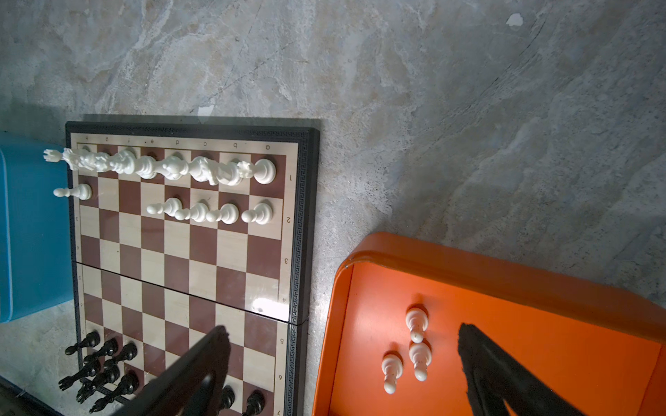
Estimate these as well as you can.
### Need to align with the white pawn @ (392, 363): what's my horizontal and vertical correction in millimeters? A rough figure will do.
Just 38 millimetres to the right and 87 millimetres down.

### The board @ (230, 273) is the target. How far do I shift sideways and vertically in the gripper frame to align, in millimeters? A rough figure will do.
The in-plane displacement from the gripper axis to the board @ (230, 273) amounts to 95 millimetres to the left and 54 millimetres down.

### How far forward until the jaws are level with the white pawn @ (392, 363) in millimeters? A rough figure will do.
It's 43 millimetres.

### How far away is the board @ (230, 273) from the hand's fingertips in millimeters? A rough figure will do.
approx 145 millimetres

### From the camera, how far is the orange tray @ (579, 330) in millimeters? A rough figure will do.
I'd say 144 millimetres.

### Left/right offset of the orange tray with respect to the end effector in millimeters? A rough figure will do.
147 millimetres to the right to line up with the orange tray.

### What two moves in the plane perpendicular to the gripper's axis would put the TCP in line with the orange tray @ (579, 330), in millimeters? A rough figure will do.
Aligning the claw with the orange tray @ (579, 330) in the end effector's frame takes 147 millimetres to the right and 42 millimetres down.

